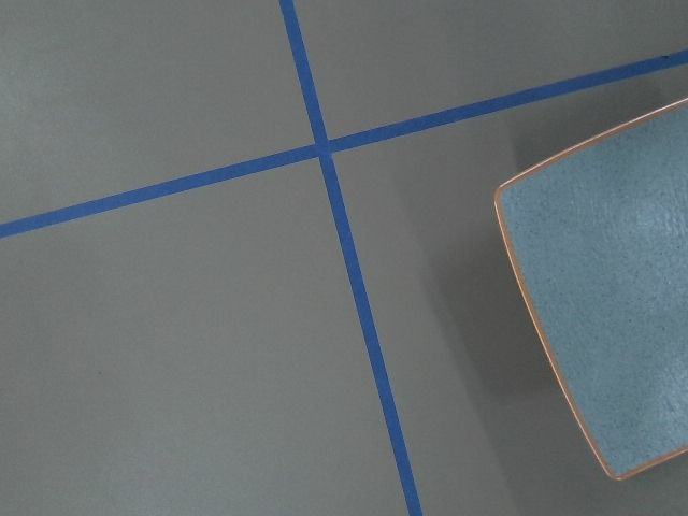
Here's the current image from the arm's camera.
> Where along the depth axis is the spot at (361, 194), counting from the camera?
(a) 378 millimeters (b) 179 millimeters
(a) 378 millimeters
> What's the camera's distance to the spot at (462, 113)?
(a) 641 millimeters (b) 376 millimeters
(b) 376 millimeters
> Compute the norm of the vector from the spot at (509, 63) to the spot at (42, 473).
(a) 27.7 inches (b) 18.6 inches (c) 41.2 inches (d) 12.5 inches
(b) 18.6 inches
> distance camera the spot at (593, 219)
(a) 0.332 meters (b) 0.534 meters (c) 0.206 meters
(a) 0.332 meters
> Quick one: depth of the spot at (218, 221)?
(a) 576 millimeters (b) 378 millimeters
(b) 378 millimeters
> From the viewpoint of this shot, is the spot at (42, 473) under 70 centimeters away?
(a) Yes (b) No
(a) Yes
